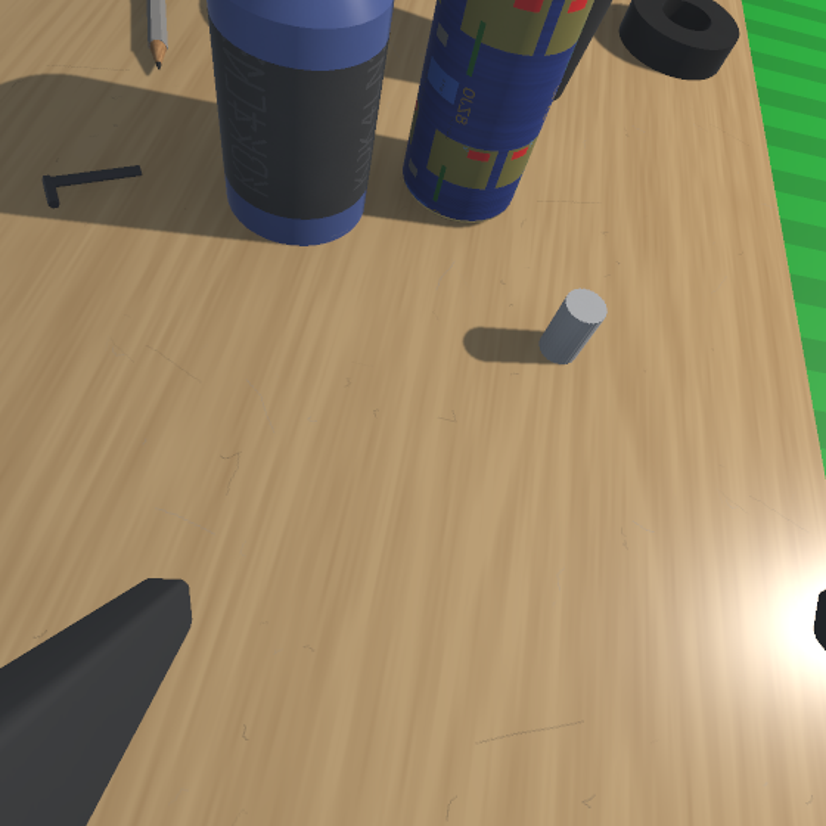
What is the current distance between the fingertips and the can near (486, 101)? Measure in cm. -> 19.3
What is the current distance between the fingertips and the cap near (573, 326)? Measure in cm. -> 15.7
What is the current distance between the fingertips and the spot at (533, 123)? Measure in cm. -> 20.4
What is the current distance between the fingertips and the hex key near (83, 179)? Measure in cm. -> 24.6
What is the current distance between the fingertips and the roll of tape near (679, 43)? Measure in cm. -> 38.3
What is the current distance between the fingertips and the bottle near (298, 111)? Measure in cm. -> 17.5
